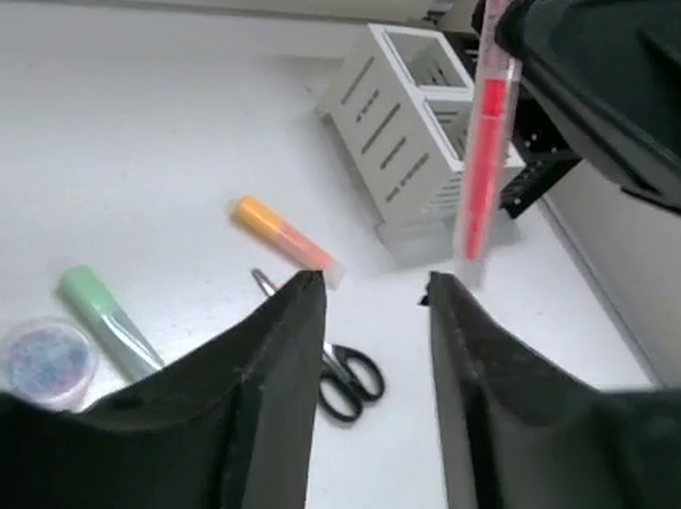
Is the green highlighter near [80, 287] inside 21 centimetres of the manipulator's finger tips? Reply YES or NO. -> NO
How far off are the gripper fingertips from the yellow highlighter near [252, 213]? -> 43.9 centimetres
